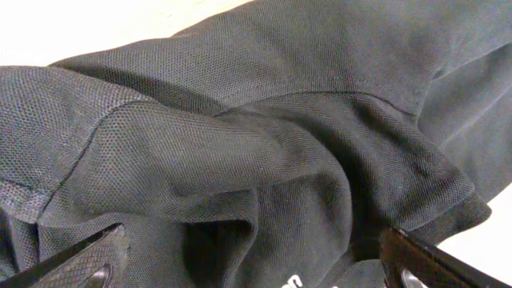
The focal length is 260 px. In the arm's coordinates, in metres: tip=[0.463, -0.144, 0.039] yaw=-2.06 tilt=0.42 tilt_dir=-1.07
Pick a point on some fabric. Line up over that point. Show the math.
Fabric: at (290, 128)
Where the gripper would land: (244, 218)
Gap right in the image ≈ 0.022 m
Gap up in the image ≈ 0.039 m
Image right, in the arm's axes = (cos(yaw), sin(yaw)) = (cos(-2.06), sin(-2.06)) = (-0.470, -0.883)
Image up, in the arm's axes = (-sin(yaw), cos(yaw)) = (0.883, -0.470)
Move = gap right × image right + gap up × image up = 0.022 × (-0.470, -0.883) + 0.039 × (0.883, -0.470) = (0.024, -0.038) m
Target = tip + move = (0.463, -0.144) + (0.024, -0.038) = (0.487, -0.182) m
Length of the move = √(0.024² + (-0.038)²) = 0.045 m
Lined up to begin with (within 0.02 m)? 0.045 ≥ 0.02, so no
